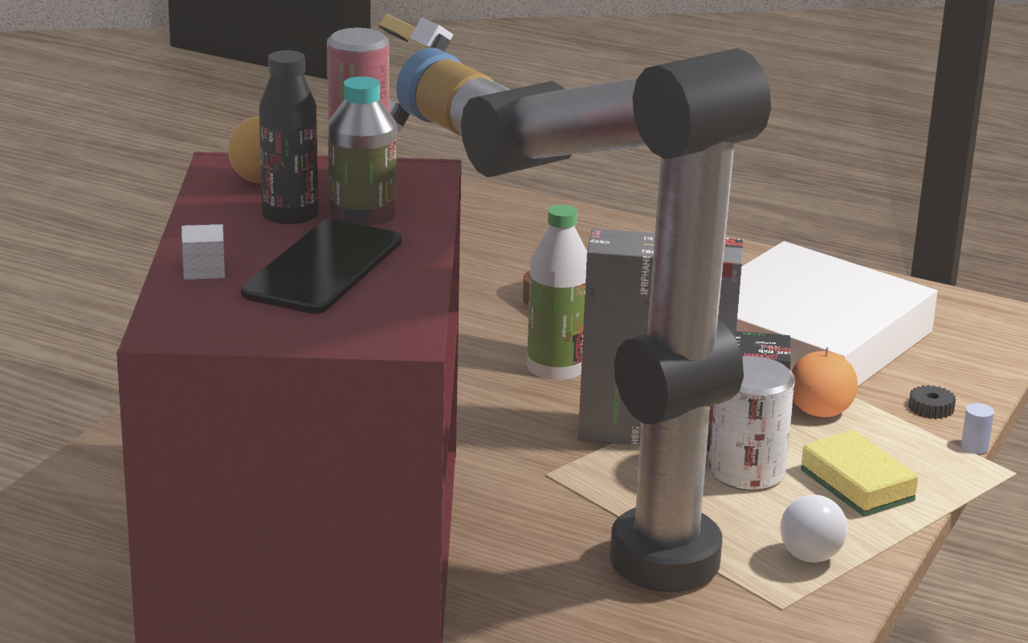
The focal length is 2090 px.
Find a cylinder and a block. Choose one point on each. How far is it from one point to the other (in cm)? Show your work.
Cylinder: pixel (977, 428), depth ≈ 205.9 cm
Block: pixel (203, 251), depth ≈ 166.0 cm
Difference across the image ≈ 72.0 cm
Depth difference = 205.9 - 166.0 = 39.9 cm
Total distance = √(difference across the image² + depth difference²) = √(72.0² + 39.9²) = 82.3 cm
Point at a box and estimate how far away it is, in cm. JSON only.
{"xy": [833, 307], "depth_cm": 223.9}
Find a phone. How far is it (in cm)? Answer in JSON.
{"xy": [321, 266], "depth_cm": 167.8}
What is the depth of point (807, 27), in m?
5.327
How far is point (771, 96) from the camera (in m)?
4.880
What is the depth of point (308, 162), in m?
1.753
